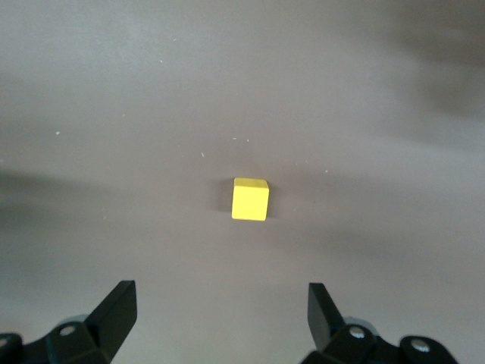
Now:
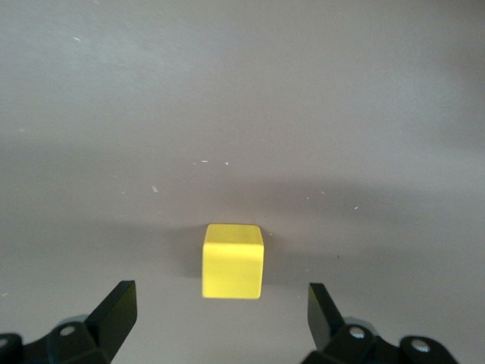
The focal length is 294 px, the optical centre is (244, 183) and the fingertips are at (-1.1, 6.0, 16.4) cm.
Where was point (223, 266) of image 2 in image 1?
[244, 199]
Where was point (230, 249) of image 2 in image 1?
[249, 190]
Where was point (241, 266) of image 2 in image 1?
[255, 200]
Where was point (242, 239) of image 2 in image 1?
[256, 185]
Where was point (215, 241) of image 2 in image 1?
[240, 185]
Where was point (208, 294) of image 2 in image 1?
[234, 216]
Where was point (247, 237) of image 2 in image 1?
[259, 185]
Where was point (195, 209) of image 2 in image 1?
[227, 168]
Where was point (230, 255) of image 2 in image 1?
[249, 193]
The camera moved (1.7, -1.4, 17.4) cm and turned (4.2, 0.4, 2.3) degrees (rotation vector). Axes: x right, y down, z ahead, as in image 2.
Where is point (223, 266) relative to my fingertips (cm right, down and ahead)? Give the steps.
Same point in image 1: (244, 199)
Lens distortion: small
Corrected for the turn = (244, 199) rotated by (-4.2, -0.4, -2.3) degrees = (243, 221)
Shift in y = 221 − 266 = -45 px
Pixels from centre = 221 − 183 = 38 px
Depth = (focal length × move down − pixels from centre × move ahead) ÷ shift = (294 × (-1.4) − 38 × 17.4) ÷ (-45) = (-411.6 − 661.2) ÷ (-45) = -1072.8 ÷ (-45) = 23.8 cm
Right of the camera = (x − centre x) × depth ÷ focal length = (223 − 244) × 23.8 ÷ 294 = -1.7 cm
Down from the camera = (y − centre y) × depth ÷ focal length = (266 − 183) × 23.8 ÷ 294 = 6.7 cm
From the fingertips = (right, down, depth) − fingertips = (-1.7, 6.7, 23.8) − (-1.1, 6.0, 16.4) = (-0.6, 0.7, 7.4) cm
Would the fingertips close on that exact spot? no
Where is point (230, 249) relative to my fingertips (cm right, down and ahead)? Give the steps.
Same point in image 1: (249, 190)
Lens distortion: small
Corrected for the turn = (249, 190) rotated by (-4.2, -0.4, -2.3) degrees = (248, 211)
Shift in y = 211 − 249 = -38 px
Pixels from centre = 211 − 183 = 28 px
Depth = (focal length × move down − pixels from centre × move ahead) ÷ shift = (294 × (-1.4) − 28 × 17.4) ÷ (-38) = (-411.6 − 487.2) ÷ (-38) = -898.8 ÷ (-38) = 23.7 cm
Right of the camera = (x − centre x) × depth ÷ focal length = (230 − 244) × 23.7 ÷ 294 = -1.1 cm
Down from the camera = (y − centre y) × depth ÷ focal length = (249 − 183) × 23.7 ÷ 294 = 5.3 cm
From the fingertips = (right, down, depth) − fingertips = (-1.1, 5.3, 23.7) − (-1.1, 6.0, 16.4) = (0.0, -0.7, 7.3) cm
Would the fingertips close on that exact spot? no
